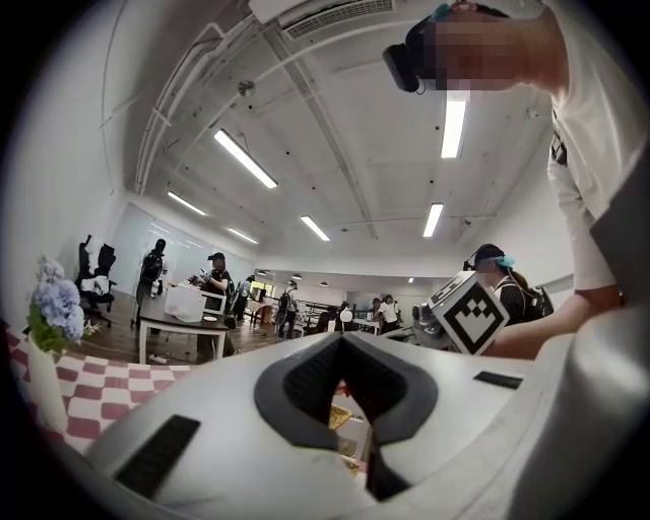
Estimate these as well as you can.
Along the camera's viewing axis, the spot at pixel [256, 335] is 301.4 cm out.
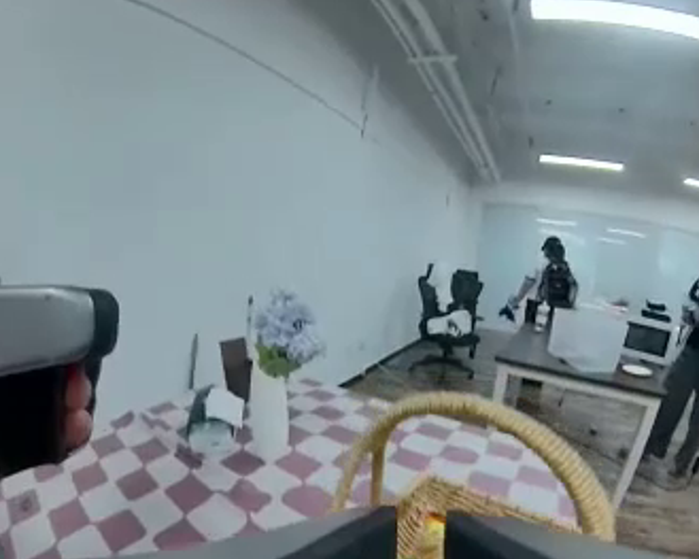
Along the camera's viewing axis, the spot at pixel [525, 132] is 436.2 cm out.
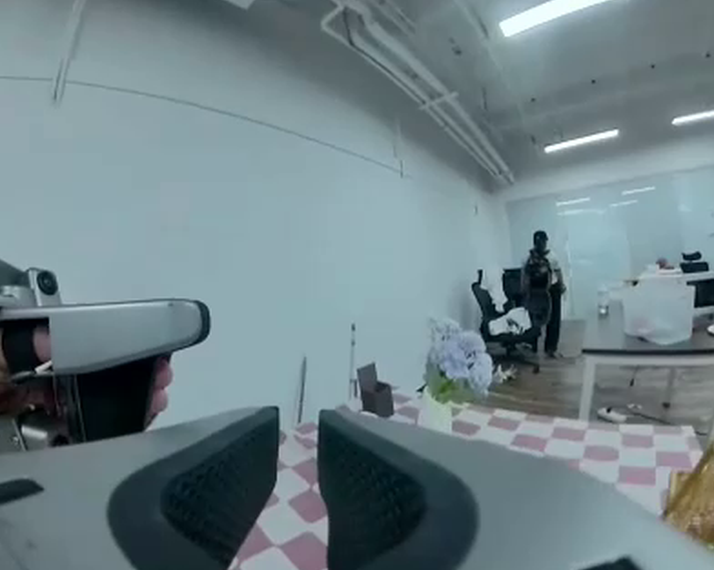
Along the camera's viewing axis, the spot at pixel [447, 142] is 333.5 cm out.
